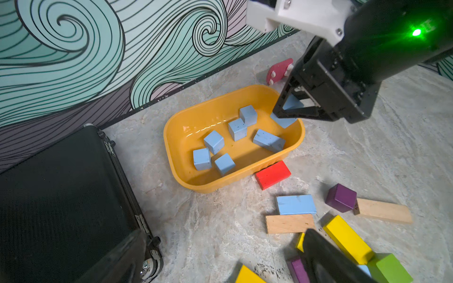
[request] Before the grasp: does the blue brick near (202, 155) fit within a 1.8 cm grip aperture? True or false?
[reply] False
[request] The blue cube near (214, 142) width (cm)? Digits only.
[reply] 4
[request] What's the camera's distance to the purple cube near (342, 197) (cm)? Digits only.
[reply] 25
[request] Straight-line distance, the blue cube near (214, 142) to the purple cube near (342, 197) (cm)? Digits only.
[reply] 23
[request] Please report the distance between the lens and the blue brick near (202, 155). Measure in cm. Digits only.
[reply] 31
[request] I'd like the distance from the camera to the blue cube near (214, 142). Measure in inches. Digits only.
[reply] 13
